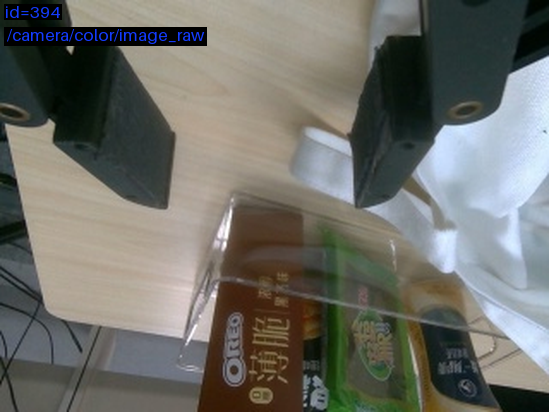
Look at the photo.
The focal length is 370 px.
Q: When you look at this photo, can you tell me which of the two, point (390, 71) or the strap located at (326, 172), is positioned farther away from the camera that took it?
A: strap located at (326, 172)
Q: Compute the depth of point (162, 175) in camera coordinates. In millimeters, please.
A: 99
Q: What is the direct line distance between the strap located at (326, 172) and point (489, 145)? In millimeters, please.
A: 75
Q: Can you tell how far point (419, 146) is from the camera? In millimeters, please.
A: 69
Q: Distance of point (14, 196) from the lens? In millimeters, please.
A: 1217
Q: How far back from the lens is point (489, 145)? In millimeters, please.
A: 158
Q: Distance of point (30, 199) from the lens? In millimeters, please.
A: 296
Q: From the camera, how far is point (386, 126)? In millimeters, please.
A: 69
